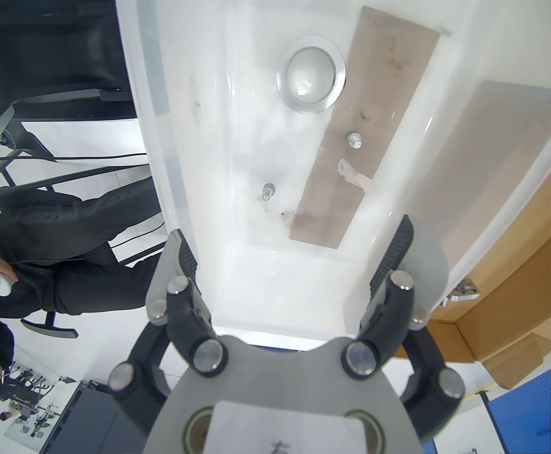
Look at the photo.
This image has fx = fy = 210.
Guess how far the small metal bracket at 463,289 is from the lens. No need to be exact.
266 mm
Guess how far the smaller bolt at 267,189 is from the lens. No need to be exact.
216 mm
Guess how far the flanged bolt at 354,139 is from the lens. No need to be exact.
178 mm
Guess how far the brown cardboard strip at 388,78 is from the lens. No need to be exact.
157 mm
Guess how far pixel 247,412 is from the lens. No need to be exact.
46 mm
